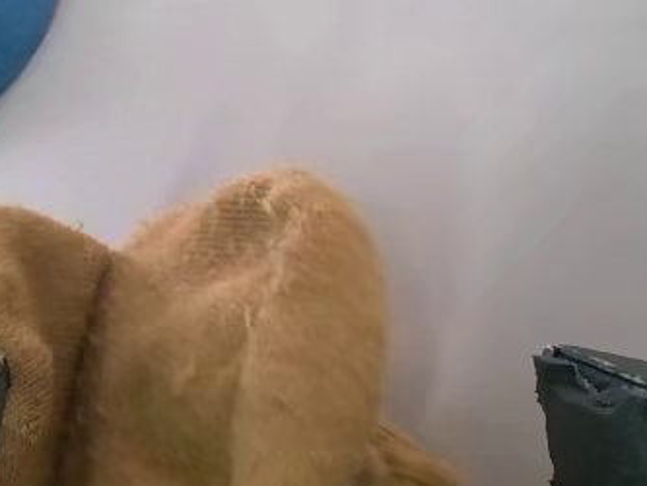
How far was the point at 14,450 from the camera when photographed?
9.4cm

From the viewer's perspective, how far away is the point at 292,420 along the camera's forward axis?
0.298ft

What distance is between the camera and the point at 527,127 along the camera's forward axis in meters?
0.147

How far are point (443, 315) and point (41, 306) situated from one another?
0.066 m

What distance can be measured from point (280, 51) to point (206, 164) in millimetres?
33

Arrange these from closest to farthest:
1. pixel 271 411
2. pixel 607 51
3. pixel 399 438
pixel 271 411 < pixel 399 438 < pixel 607 51

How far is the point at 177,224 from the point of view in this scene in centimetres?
12.5

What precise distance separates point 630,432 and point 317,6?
0.136 meters

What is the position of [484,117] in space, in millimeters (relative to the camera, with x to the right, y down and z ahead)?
(30, -23, 151)

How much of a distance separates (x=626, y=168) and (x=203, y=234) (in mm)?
70

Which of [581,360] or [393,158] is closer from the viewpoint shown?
[581,360]

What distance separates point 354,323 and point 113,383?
0.133 ft

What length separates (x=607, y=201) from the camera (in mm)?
133

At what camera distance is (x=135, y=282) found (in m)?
0.123

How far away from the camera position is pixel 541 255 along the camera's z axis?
132mm

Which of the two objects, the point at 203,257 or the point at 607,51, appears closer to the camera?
the point at 203,257

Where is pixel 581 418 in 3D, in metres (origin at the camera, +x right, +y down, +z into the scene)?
(0.028, 0.020, 0.088)

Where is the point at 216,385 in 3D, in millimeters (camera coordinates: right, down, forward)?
(-14, 19, 101)

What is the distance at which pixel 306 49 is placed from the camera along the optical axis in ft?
0.598

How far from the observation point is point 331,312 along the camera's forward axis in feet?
0.318

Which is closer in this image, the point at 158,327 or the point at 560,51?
the point at 158,327

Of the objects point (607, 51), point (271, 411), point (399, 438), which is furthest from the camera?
point (607, 51)

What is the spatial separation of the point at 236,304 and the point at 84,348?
32 millimetres
